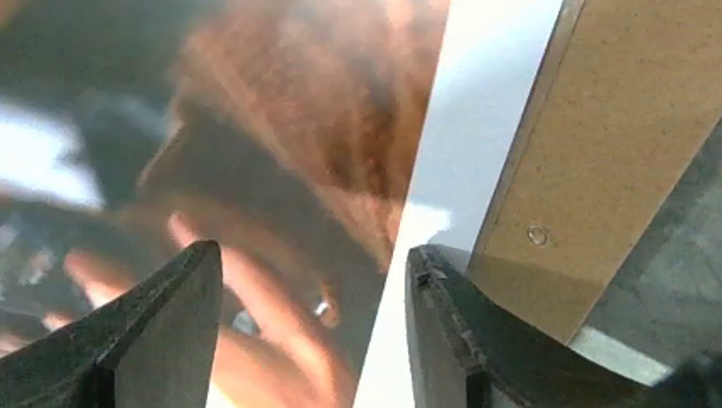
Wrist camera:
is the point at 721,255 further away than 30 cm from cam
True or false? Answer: false
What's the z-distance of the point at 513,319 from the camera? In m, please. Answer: The depth is 0.101 m.
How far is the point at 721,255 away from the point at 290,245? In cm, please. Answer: Approximately 9.9 cm.
